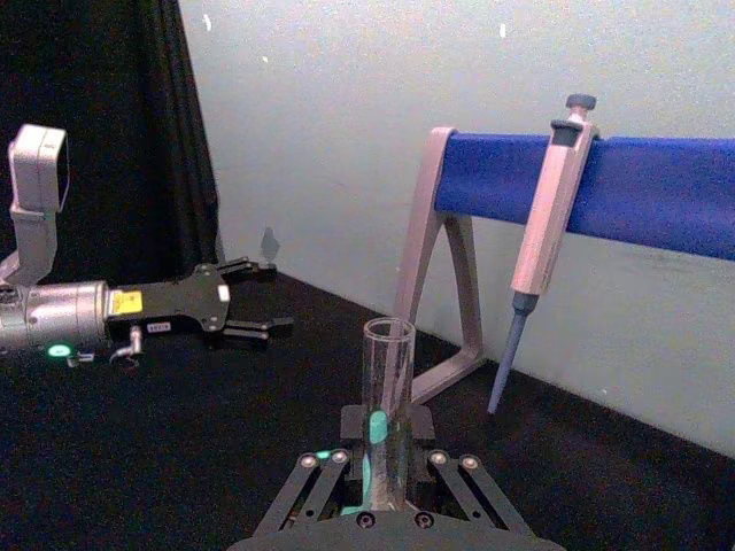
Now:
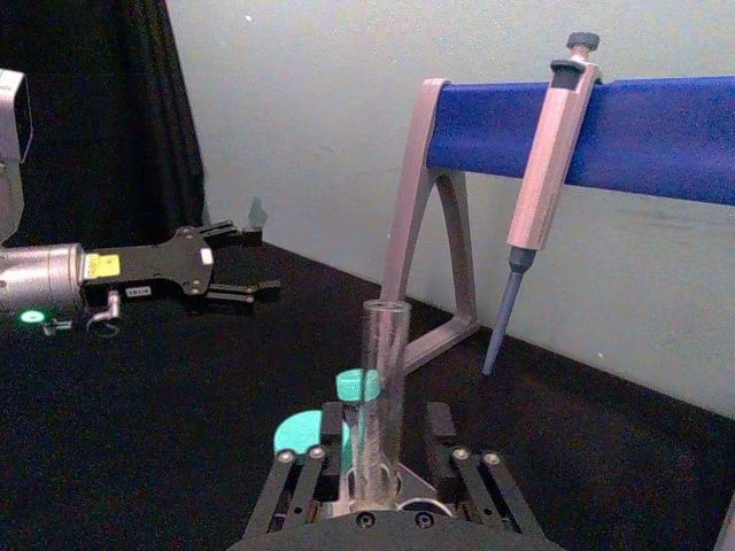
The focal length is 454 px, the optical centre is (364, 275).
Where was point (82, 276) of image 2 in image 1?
[106, 312]
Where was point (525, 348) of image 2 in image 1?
[531, 383]
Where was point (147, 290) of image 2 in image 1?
[167, 326]
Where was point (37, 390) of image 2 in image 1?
[57, 420]
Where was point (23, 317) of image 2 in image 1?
[51, 351]
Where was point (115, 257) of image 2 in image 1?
[137, 294]
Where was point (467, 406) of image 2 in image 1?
[474, 442]
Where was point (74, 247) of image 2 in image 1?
[100, 284]
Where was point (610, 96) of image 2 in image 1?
[608, 152]
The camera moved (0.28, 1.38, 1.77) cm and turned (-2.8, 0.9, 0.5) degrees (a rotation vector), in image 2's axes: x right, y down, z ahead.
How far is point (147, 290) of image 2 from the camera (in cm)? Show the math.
Same point in image 1: (167, 326)
Lens distortion: small
With the camera's turn undone = (167, 326) rotated by (2.8, -0.9, -0.5) degrees = (160, 306)
Shift in y = 306 - 290 = 16 px
Pixels from centre = 306 - 275 = 31 px
Depth = (focal length × move down - pixels from centre × move ahead) / shift = (454 × 1.38 - 31 × 1.77) / 16 = (626.52 - 54.87) / 16 = 571.65 / 16 = 35.7 cm
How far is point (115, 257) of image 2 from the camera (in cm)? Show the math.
Same point in image 1: (137, 294)
Lens distortion: small
With the camera's turn undone = (137, 294) rotated by (2.8, -0.9, -0.5) degrees = (128, 274)
Shift in y = 274 - 257 = 17 px
Pixels from centre = 274 - 275 = -1 px
Depth = (focal length × move down - pixels from centre × move ahead) / shift = (454 × 1.38 - (-1) × 1.77) / 17 = (626.52 - (-1.77)) / 17 = 628.29 / 17 = 37.0 cm
